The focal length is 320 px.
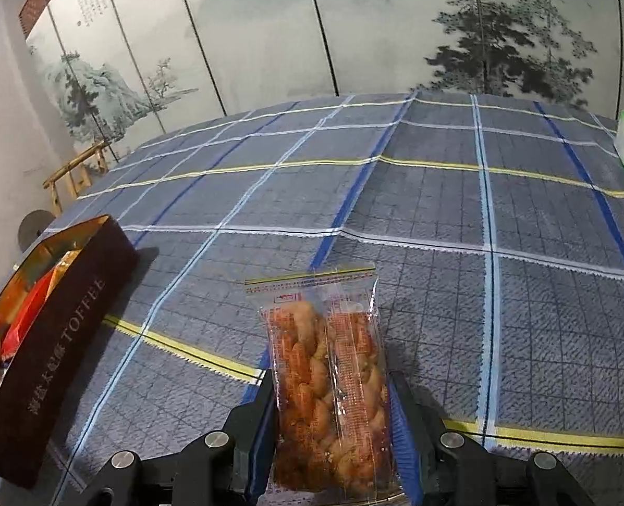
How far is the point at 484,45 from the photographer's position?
70.7 cm

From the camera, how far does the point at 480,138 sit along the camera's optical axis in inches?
11.65

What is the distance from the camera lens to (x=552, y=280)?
0.14m

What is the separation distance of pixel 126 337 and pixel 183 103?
143.5 centimetres

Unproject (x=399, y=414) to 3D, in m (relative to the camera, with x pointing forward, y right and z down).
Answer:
(0.089, 0.027, 0.050)

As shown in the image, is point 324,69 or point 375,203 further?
point 324,69

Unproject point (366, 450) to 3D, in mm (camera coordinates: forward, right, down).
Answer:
(90, 17, 65)

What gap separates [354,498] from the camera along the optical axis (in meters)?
0.09

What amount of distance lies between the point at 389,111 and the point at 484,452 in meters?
0.44

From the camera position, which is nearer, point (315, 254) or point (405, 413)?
point (405, 413)

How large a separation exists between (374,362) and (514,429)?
67mm

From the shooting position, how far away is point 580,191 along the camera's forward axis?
7.69 inches

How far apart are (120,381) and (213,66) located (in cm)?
130.5

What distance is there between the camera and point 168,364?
0.551 ft

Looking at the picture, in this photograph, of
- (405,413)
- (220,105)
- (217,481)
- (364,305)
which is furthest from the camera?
(220,105)

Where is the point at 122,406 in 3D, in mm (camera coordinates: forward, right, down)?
(151, -116, 87)

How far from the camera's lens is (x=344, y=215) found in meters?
0.23

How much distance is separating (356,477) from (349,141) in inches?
12.94

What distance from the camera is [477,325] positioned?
0.451 feet

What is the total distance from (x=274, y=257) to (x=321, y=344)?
109 mm

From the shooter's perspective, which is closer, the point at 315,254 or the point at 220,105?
the point at 315,254

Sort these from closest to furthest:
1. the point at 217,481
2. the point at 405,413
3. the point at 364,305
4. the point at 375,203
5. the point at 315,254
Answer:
the point at 217,481, the point at 405,413, the point at 364,305, the point at 315,254, the point at 375,203

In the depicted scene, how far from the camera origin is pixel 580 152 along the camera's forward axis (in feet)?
0.80
